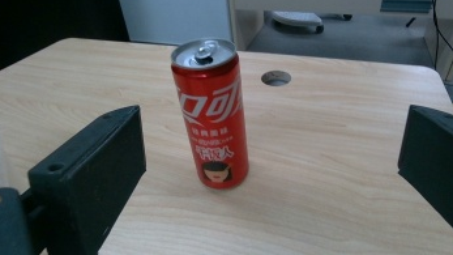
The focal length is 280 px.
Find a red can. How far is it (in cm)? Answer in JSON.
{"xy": [210, 113], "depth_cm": 23.4}
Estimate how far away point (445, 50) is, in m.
1.396
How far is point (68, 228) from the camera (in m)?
0.059
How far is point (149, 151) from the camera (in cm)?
35.2
